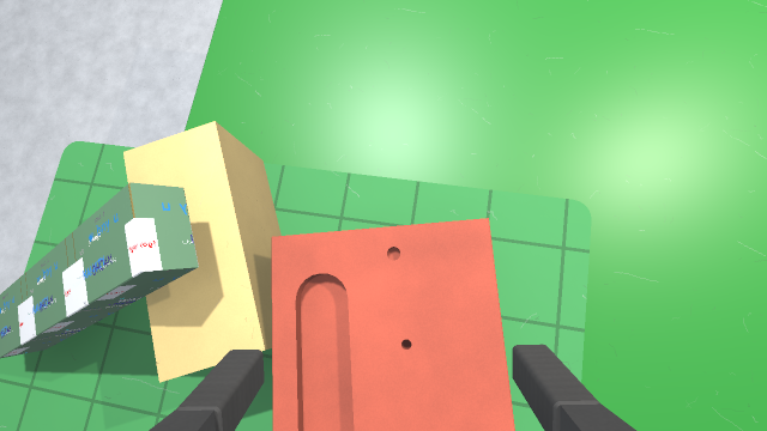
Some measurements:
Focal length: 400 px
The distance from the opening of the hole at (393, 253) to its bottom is 0.4 centimetres.
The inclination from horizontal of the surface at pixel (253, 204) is 90 degrees.
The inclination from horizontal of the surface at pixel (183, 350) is 0 degrees.
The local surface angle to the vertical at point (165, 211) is 28 degrees.
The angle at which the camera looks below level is 77 degrees.
